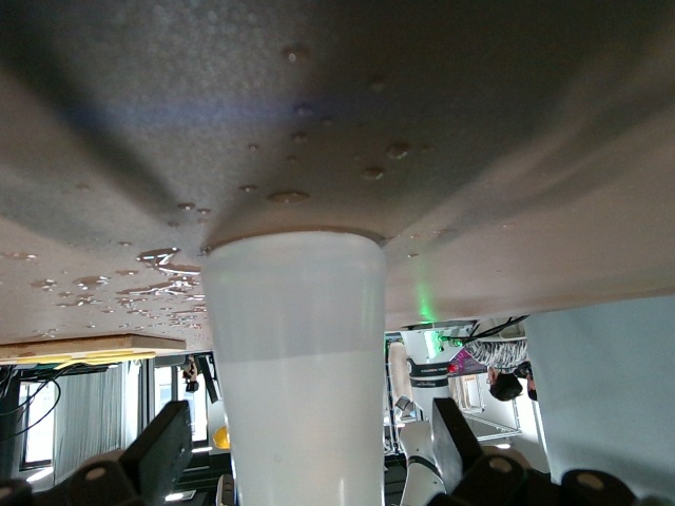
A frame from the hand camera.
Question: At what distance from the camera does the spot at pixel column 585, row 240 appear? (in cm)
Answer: 19.2 cm.

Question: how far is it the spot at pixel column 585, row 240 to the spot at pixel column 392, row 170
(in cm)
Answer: 14.4 cm.

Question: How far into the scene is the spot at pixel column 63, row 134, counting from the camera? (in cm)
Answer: 6.6 cm.

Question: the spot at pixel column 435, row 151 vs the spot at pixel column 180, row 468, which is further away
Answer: The spot at pixel column 180, row 468.

